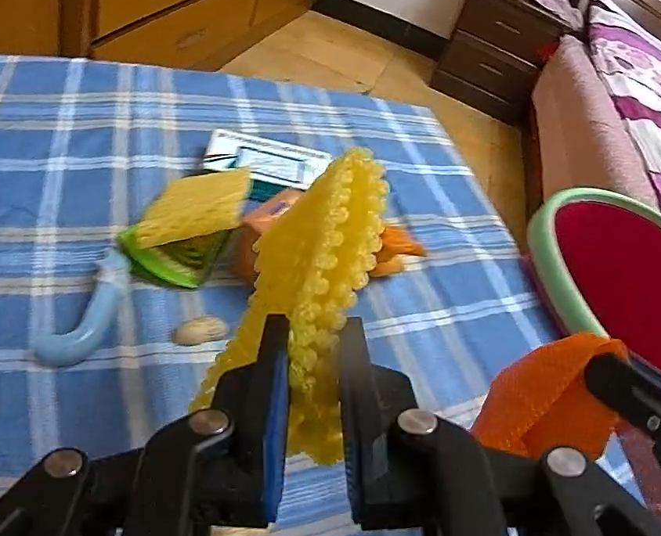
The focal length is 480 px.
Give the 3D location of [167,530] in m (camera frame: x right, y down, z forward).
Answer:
(-0.021, 0.036, 0.055)

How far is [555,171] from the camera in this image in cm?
123.8

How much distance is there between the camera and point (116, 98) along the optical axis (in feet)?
1.16

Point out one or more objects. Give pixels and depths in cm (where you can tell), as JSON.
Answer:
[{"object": "orange foam net", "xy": [542, 393]}, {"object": "yellow foam net", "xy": [319, 260]}, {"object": "red bin", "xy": [640, 292], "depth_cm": 46.8}]

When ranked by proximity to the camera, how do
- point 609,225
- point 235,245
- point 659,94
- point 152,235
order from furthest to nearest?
point 659,94, point 609,225, point 235,245, point 152,235

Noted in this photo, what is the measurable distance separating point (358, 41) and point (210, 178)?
1964 millimetres

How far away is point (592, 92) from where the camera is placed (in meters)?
1.21

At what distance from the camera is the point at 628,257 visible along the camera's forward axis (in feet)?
1.53

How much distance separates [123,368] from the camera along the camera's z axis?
220mm

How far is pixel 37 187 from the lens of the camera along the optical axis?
0.27m

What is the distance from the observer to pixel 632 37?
58.37 inches

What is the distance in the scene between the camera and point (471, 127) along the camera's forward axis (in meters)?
1.75

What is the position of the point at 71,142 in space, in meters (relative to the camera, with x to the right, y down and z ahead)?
(-0.188, -0.086, 0.304)

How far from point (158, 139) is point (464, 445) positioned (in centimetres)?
32.7

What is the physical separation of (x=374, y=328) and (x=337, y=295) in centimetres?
16.7

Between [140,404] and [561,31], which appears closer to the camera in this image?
[140,404]

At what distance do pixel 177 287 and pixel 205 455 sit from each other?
0.655ft

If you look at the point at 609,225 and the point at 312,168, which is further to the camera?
the point at 609,225
